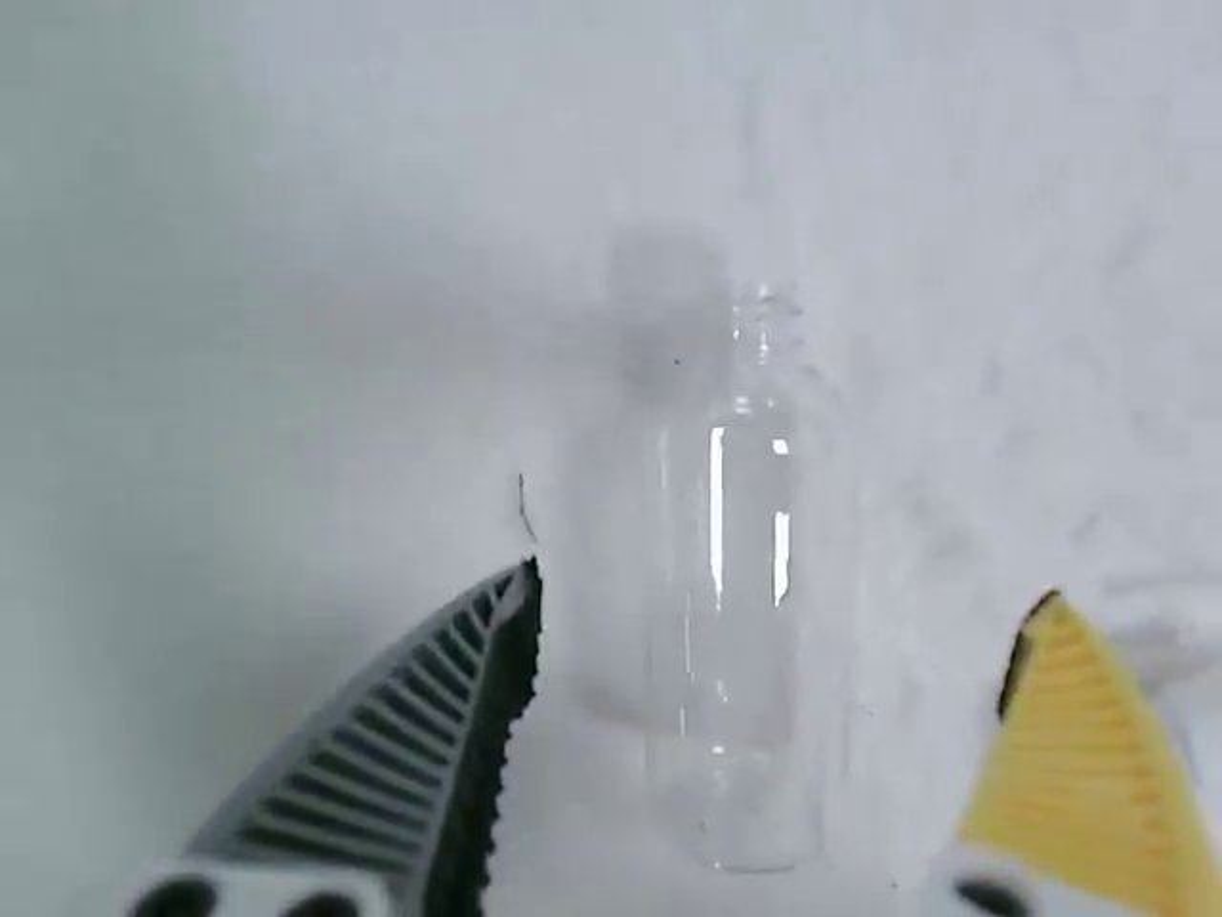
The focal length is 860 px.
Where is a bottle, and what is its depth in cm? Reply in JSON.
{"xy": [739, 463], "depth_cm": 18.1}
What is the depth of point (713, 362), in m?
0.177
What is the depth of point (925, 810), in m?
0.194
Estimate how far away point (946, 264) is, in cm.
16.6
